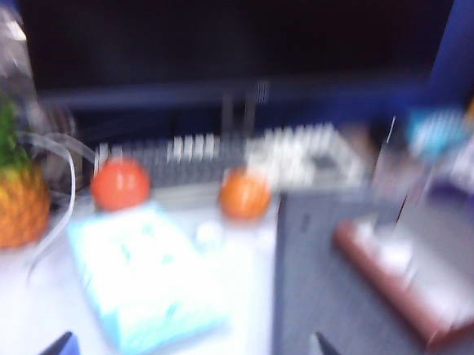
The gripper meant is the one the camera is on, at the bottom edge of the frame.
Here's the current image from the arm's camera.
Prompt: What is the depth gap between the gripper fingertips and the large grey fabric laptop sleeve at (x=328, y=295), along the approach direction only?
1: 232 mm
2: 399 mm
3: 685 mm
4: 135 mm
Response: 1

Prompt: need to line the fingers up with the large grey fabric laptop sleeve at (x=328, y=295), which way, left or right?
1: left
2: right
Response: 2

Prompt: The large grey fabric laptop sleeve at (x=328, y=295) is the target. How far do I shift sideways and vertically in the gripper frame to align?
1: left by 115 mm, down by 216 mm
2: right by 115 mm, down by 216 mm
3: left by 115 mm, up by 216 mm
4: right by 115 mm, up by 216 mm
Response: 2

